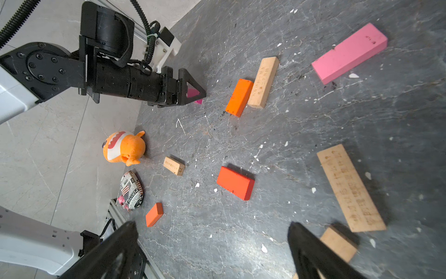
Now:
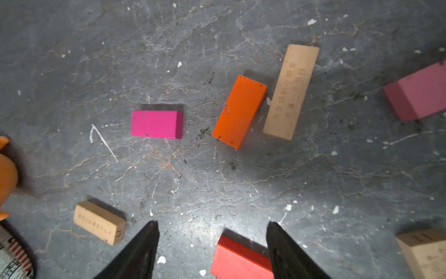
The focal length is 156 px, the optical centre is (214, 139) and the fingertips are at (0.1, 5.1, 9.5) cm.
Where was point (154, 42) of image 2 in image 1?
[208, 73]
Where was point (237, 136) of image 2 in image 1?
[235, 108]
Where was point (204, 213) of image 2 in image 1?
[220, 155]
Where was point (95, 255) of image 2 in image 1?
[169, 186]
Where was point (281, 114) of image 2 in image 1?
[256, 93]
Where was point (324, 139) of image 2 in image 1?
[282, 104]
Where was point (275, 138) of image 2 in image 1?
[257, 109]
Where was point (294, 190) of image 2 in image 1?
[265, 136]
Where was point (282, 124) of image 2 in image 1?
[256, 97]
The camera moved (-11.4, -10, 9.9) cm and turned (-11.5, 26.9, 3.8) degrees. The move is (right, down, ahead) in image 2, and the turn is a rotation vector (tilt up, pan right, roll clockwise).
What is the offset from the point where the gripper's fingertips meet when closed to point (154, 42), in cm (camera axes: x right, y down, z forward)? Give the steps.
Same point in image 1: (208, 73)
Lens distortion: small
Without the rotation = (208, 73) rotated by (11.5, -26.9, -3.8) degrees = (113, 20)
Shift in x = 113 - 154 = -41 px
Pixels from centre = 113 - 214 = -101 px
Depth = (focal length · move right - pixels from centre · move ahead) / shift = (156 · (-11.4) - (-101) · 9.9) / (-41) = (-1778.4 - (-999.9)) / (-41) = -778.5 / (-41) = 19.0 cm
Right of the camera ≈ -7.3 cm
Down from the camera ≈ -11.0 cm
Offset = (right, down, depth) - fingertips = (-7.3, -11.0, 19.0) - (0.1, 5.1, 9.5) = (-7.4, -16.1, 9.5) cm
Is that point where the fingertips would close? no
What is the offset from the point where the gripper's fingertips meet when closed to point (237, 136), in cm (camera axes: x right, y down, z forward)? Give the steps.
Same point in image 1: (235, 108)
Lens distortion: small
Without the rotation = (235, 108) rotated by (11.5, -26.9, -3.8) degrees = (155, 71)
Shift in x = 155 - 237 = -82 px
Pixels from centre = 155 - 214 = -59 px
Depth = (focal length · move right - pixels from centre · move ahead) / shift = (156 · (-11.4) - (-59) · 9.9) / (-82) = (-1778.4 - (-584.1)) / (-82) = -1194.3 / (-82) = 14.6 cm
Right of the camera = (x - centre x) · depth / focal length = (237 - 214) · 14.6 / 156 = 2.2 cm
Down from the camera = (y - centre y) · depth / focal length = (136 - 139) · 14.6 / 156 = -0.3 cm
Offset = (right, down, depth) - fingertips = (2.2, -0.3, 14.6) - (0.1, 5.1, 9.5) = (2.1, -5.4, 5.1) cm
Is that point where the fingertips would close? no
